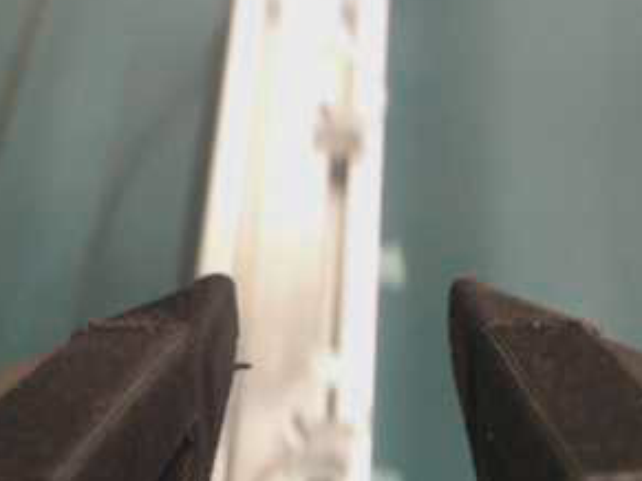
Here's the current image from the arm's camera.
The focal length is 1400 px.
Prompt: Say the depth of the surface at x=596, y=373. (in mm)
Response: 112

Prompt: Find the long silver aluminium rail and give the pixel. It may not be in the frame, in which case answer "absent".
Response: x=290, y=290

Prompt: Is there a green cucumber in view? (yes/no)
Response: no

